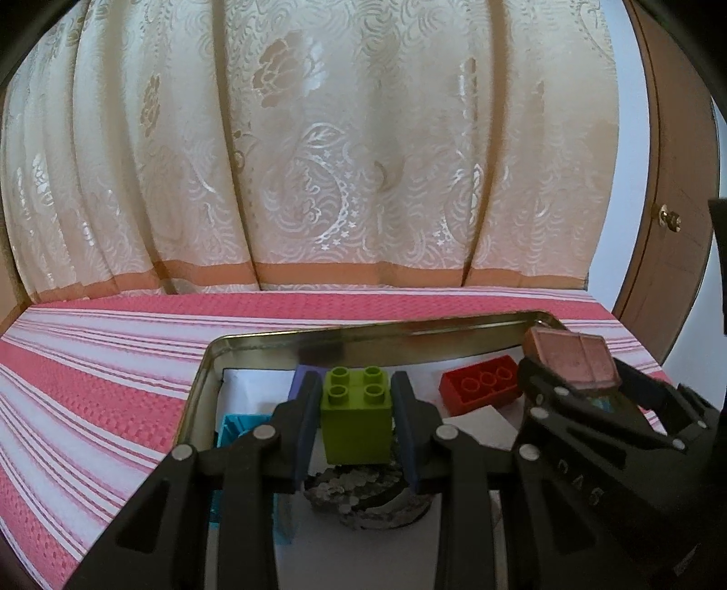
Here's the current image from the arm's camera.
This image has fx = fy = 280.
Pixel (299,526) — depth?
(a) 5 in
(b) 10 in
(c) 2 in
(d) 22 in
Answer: (a)
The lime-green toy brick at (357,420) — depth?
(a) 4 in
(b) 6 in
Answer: (a)
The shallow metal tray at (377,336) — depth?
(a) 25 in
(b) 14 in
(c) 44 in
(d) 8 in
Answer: (d)
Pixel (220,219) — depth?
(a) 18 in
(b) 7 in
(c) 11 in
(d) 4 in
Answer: (c)
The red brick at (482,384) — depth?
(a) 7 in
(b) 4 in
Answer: (a)
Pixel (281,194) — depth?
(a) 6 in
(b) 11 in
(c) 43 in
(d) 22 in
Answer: (b)
